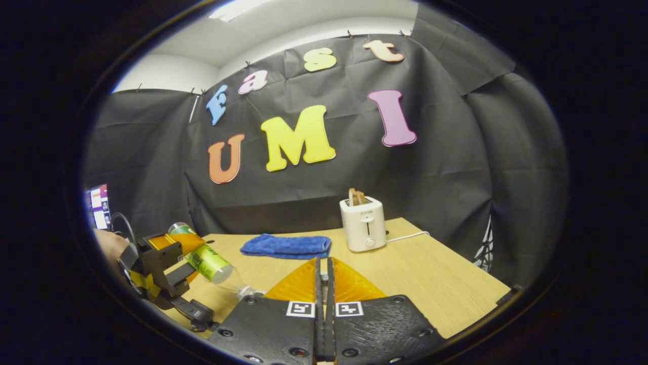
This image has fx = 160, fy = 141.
Question: What does the white toaster measure across?
Answer: 12.3 centimeters

Question: How far off is the blue towel at <282, 247> from the white toaster at <363, 217>?
Answer: 29.5 centimeters

Question: Guess how far the blue towel is from the lens.
Answer: 50.4 centimeters

